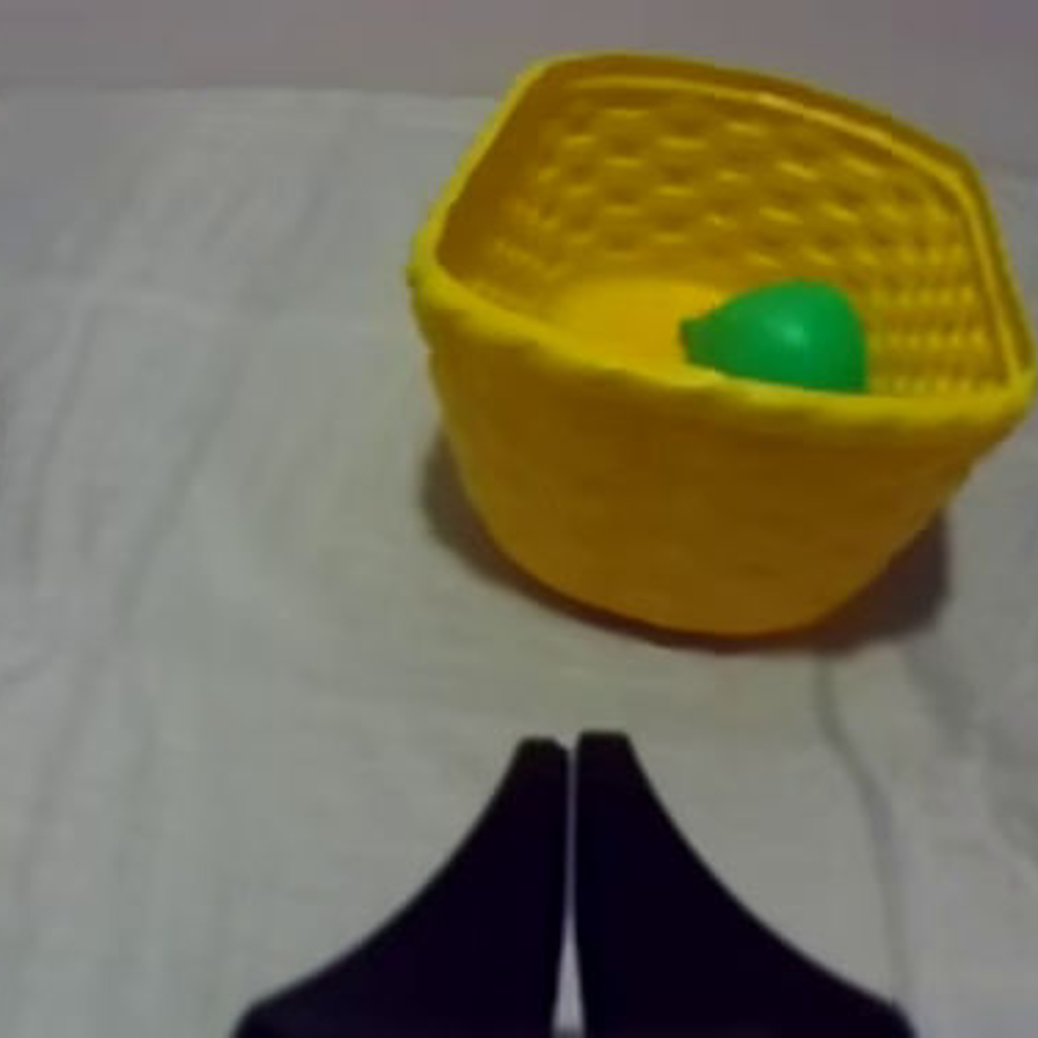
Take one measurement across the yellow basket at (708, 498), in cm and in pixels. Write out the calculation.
Physical size ≈ 16.4 cm
Edges: (435, 210), (966, 476)
Size in the image = sqrt((966 - 435)^2 + (476 - 210)^2) = 594 px
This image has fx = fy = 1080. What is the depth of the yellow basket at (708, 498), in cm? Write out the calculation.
Distance = focal length * physical size / size in the image = 1080 * 16.4 / 594 = 29.8 cm
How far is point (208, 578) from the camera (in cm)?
32.2
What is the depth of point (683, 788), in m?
0.295
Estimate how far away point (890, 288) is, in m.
0.420
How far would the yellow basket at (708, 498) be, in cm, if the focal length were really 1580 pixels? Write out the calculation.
Distance = focal length * physical size / size in the image = 1580 * 16.4 / 594 = 43.6 cm
